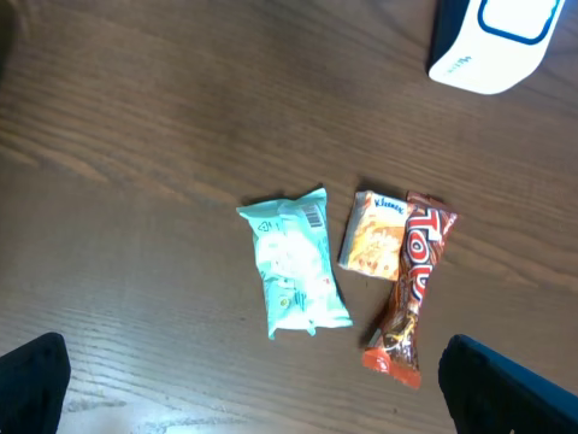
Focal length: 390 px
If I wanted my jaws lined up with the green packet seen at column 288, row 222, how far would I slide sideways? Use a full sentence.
The left/right displacement of the green packet relative to the tool tip is 3.1 centimeters right.
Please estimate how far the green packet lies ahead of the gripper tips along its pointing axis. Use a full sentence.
To be level with the green packet, the gripper must still advance 23.3 centimeters.
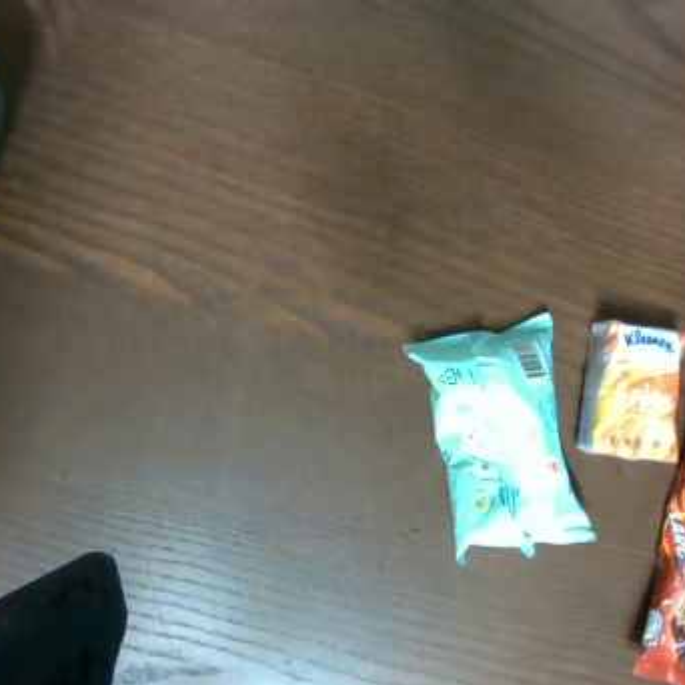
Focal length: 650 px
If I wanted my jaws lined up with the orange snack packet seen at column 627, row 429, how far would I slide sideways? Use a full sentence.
The left/right displacement of the orange snack packet seen at column 627, row 429 relative to the tool tip is 10.6 centimeters right.
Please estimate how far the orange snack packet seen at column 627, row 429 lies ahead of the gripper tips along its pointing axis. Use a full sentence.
To be level with the orange snack packet seen at column 627, row 429, the gripper must still advance 22.6 centimeters.
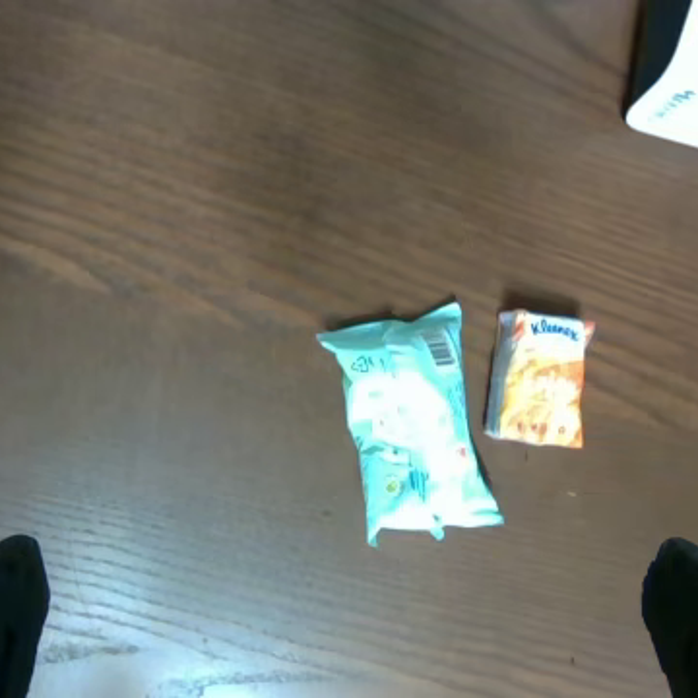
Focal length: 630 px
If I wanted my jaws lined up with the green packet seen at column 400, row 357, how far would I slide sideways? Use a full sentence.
The left/right displacement of the green packet relative to the tool tip is 3.1 centimeters right.
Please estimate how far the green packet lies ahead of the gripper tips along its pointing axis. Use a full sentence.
To be level with the green packet, the gripper must still advance 22.8 centimeters.
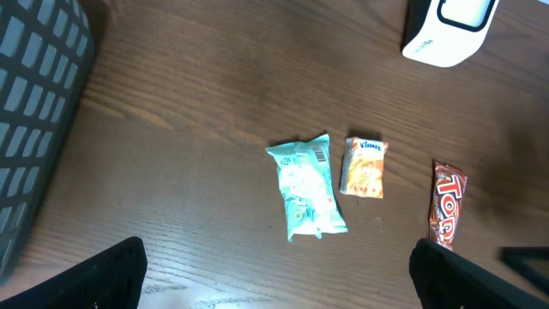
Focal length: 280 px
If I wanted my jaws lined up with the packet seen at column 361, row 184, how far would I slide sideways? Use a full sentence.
The left/right displacement of the packet seen at column 361, row 184 relative to the tool tip is 10.6 centimeters right.
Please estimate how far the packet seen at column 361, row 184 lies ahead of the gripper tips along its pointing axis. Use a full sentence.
To be level with the packet seen at column 361, row 184, the gripper must still advance 22.6 centimeters.
